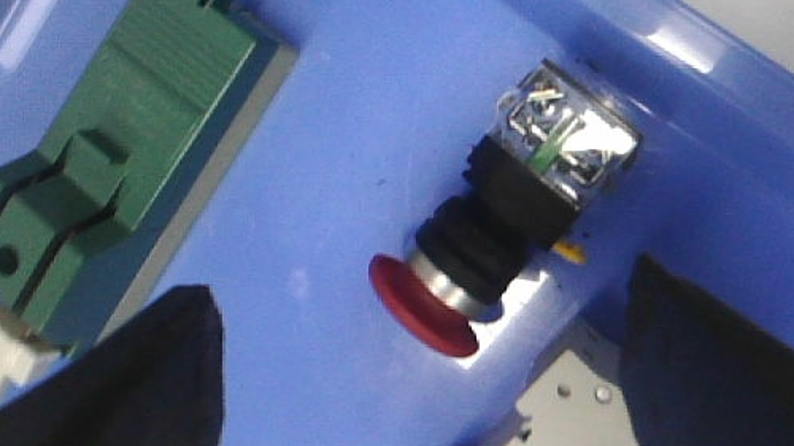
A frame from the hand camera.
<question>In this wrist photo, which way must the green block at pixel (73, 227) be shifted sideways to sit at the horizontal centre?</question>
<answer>Right.</answer>
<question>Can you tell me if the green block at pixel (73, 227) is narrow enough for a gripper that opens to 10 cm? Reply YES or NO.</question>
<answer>YES.</answer>
